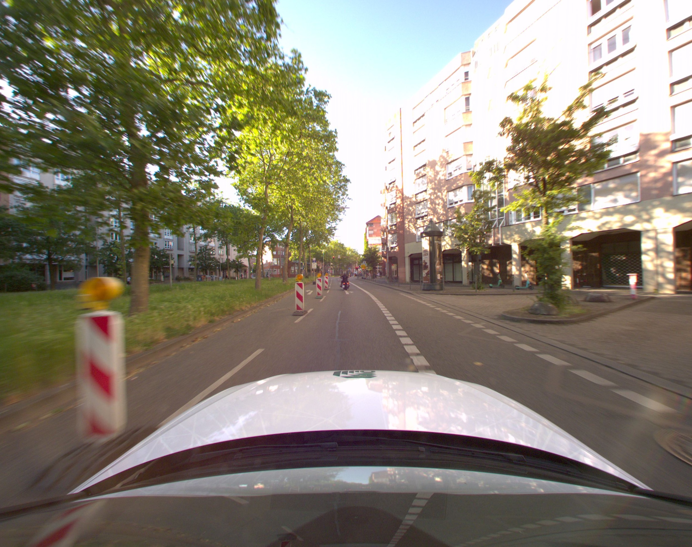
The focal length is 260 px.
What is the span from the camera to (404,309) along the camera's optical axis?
35.1ft

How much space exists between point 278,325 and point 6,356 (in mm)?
5015

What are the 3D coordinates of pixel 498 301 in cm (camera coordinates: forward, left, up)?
(1227, -701, -140)

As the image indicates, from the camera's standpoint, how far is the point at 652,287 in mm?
13156

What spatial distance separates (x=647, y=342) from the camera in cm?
530

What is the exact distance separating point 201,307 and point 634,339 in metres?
10.4

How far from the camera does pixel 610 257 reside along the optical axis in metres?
18.8

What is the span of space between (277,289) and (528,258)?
15.8m

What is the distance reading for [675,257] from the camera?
14036mm

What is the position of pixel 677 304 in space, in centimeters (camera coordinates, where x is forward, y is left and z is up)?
(958, -1208, -118)

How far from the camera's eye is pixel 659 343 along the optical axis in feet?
17.0

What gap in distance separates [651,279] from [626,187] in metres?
4.97

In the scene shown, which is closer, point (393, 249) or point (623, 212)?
point (623, 212)

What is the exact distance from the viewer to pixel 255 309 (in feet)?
35.5

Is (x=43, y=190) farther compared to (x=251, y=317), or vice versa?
(x=251, y=317)

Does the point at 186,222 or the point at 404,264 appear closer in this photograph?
the point at 186,222

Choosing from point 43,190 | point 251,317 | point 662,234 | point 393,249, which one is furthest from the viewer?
point 393,249

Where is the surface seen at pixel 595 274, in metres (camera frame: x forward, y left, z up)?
(17.05, -16.11, -0.16)

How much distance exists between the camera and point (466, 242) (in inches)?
693

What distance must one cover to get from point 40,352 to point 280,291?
14.7 metres

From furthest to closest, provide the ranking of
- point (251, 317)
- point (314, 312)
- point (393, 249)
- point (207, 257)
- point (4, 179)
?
1. point (207, 257)
2. point (393, 249)
3. point (314, 312)
4. point (251, 317)
5. point (4, 179)

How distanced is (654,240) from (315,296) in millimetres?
18276

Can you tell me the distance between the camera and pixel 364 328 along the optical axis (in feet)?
23.8
